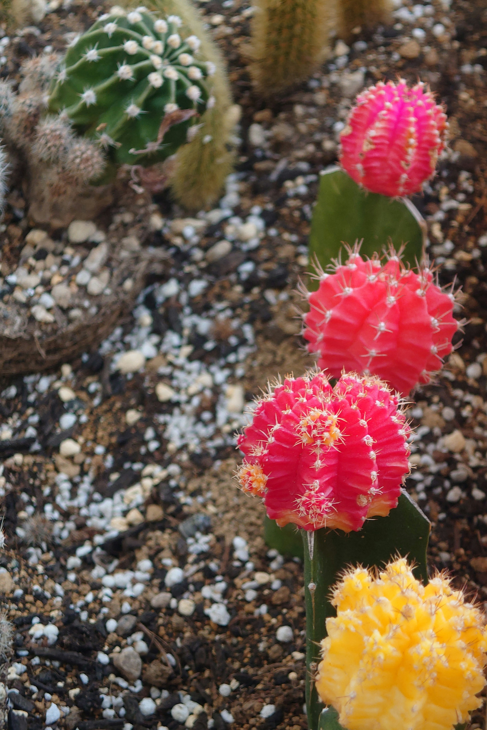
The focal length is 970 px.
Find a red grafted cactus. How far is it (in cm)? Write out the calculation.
Location: (326, 451)
Endpoints: (239, 471), (408, 432)
Size in the image = sqrt((408 - 239)^2 + (471 - 432)^2) = 173 px
Physical size: about 4.9 cm
Depth = focal length * physical size / size in the image = 970 * 4.9 / 173 = 27.5 cm
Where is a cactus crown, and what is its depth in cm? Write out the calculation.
Location: (133, 85)
Endpoints: (63, 59), (202, 112)
Size in the image = sqrt((202 - 63)^2 + (112 - 59)^2) = 149 px
Physical size: about 5.8 cm
Depth = focal length * physical size / size in the image = 970 * 5.8 / 149 = 37.8 cm
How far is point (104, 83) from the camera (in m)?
0.372
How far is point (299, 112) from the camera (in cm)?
47.1
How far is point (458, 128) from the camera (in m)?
0.461
